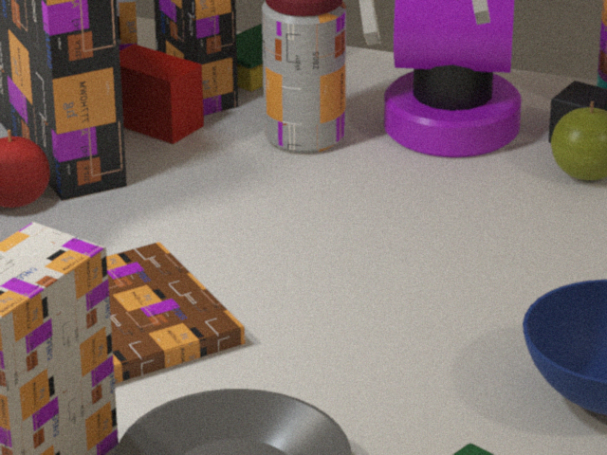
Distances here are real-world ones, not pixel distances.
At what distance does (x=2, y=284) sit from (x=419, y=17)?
1.891 feet

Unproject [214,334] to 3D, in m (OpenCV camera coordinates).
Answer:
(-0.065, 0.078, 1.472)

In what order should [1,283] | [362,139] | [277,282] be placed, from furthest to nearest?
[362,139] → [277,282] → [1,283]

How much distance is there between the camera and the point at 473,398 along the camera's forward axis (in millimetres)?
1424

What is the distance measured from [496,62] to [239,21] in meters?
2.480

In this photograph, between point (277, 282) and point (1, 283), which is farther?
point (277, 282)

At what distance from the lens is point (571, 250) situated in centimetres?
160.4

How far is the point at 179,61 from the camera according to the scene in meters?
1.774

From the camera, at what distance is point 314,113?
1.728 m

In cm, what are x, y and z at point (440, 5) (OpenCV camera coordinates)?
(11.6, -18.8, 169.7)

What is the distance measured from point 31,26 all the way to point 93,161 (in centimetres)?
12.4

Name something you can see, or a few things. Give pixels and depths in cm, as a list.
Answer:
- box (160, 94): 175.1 cm

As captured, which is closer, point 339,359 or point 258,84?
point 339,359

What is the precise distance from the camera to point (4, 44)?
68.32 inches

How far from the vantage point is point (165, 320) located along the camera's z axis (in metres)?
1.489

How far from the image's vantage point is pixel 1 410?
124.9 cm

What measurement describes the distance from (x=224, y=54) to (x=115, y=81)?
17.5 cm

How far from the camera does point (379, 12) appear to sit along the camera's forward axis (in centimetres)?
419.1
